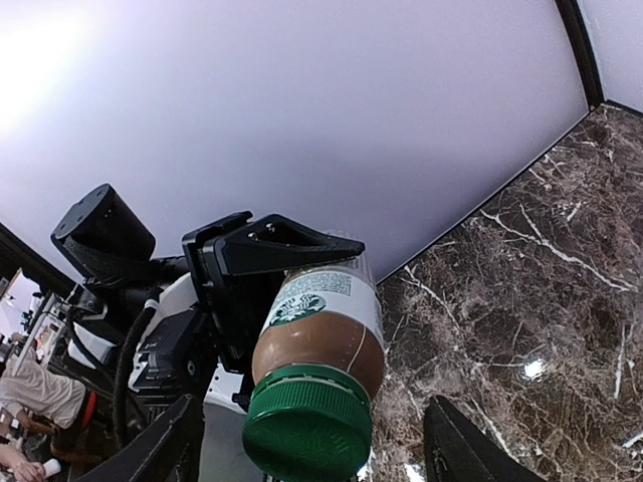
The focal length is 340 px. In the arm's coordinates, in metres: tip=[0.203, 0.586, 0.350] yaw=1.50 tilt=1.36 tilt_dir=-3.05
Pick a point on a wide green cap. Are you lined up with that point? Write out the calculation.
Wide green cap: at (306, 433)
Spot straight below the gripper: (313, 416)
Gap right in the image: about -0.001 m
Gap up in the image: about -0.006 m
Image right, in the arm's axes = (cos(yaw), sin(yaw)) = (cos(1.50), sin(1.50)) = (0.071, 0.997)
Image up, in the arm's axes = (-sin(yaw), cos(yaw)) = (-0.997, 0.071)
Move = gap right * image right + gap up * image up = -0.001 * (0.071, 0.997) + (-0.006) * (-0.997, 0.071) = (0.006, -0.001) m
Target = tip + move = (0.203, 0.586) + (0.006, -0.001) = (0.209, 0.585) m
Distance to move = sqrt(0.006^2 + (-0.001)^2) = 0.006 m
Lined up (within 0.02 m)? 0.006 < 0.02, so yes
